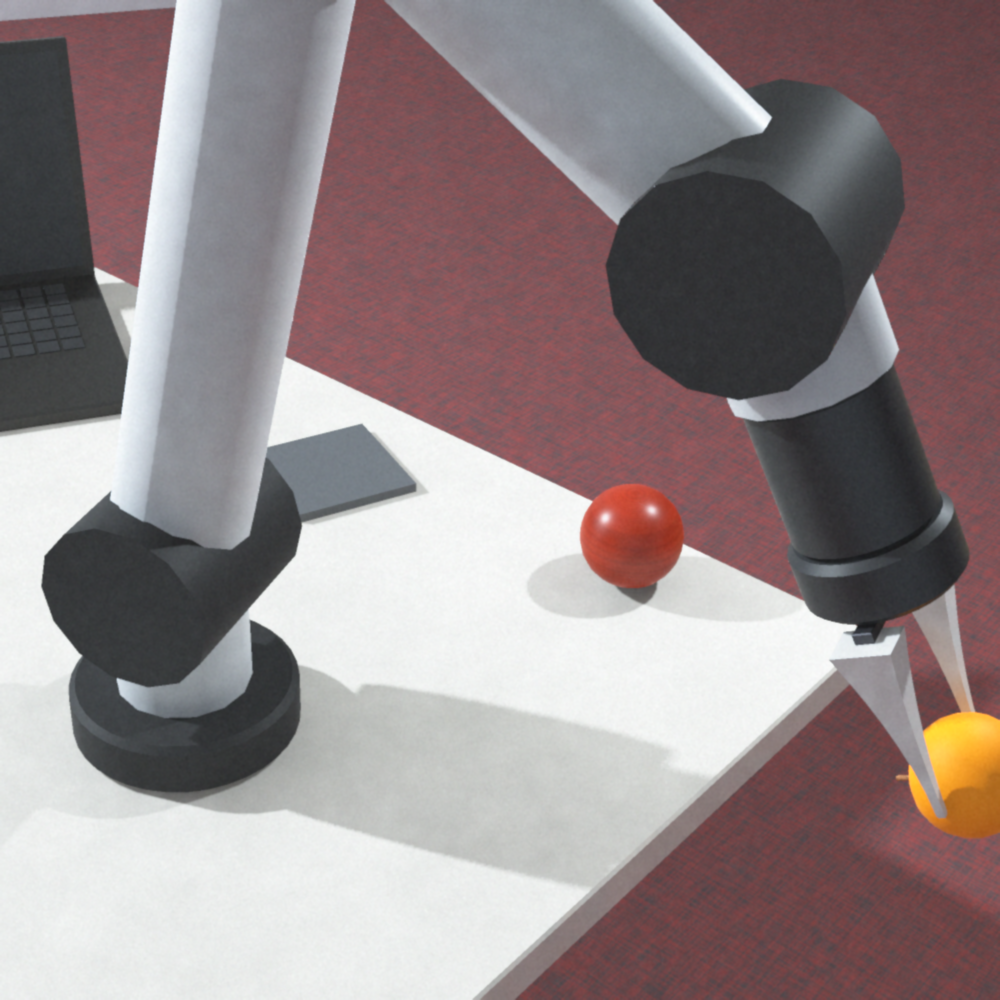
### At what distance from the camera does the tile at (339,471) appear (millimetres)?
1332 mm

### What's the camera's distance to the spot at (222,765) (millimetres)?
1055 mm

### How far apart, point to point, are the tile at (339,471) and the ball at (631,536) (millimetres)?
246 mm

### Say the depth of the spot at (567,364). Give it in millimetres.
3160 mm

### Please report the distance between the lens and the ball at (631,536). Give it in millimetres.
1195 mm

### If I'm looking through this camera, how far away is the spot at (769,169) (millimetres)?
744 mm

